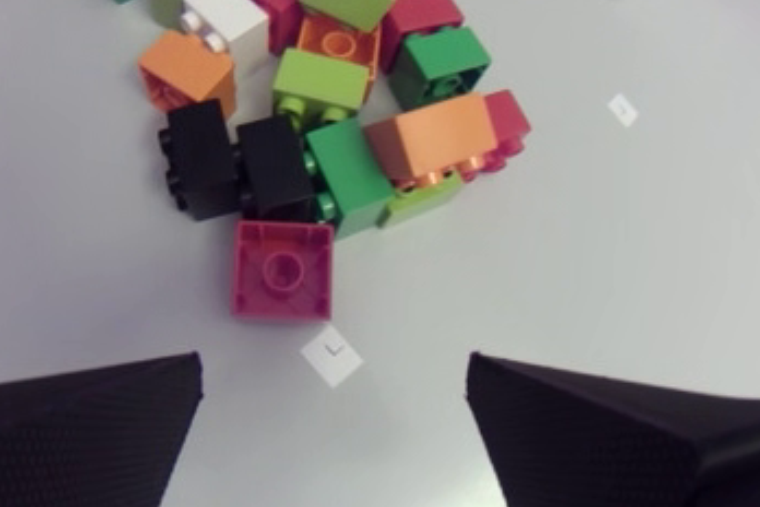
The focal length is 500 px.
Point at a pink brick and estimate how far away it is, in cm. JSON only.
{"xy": [285, 274], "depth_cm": 16.8}
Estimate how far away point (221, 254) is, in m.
0.180
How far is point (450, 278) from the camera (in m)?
0.190
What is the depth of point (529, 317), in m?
0.190
